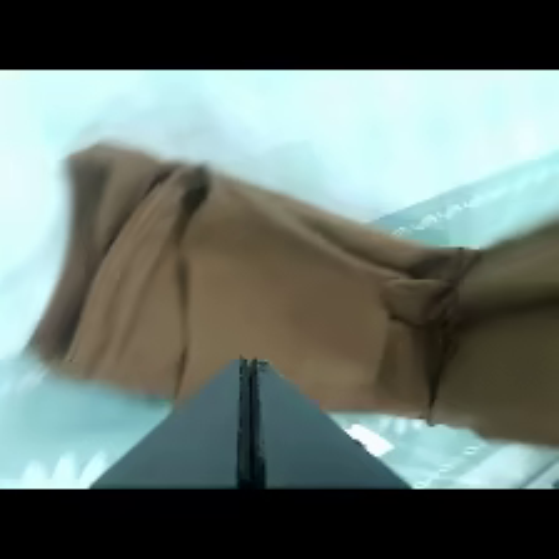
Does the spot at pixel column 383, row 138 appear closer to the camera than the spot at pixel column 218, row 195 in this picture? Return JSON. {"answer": false}
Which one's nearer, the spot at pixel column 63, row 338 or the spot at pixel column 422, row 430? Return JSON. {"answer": "spot at pixel column 63, row 338"}
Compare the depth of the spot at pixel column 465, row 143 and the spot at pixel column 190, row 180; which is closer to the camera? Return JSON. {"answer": "spot at pixel column 190, row 180"}
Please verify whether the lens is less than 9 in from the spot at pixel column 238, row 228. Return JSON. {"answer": false}
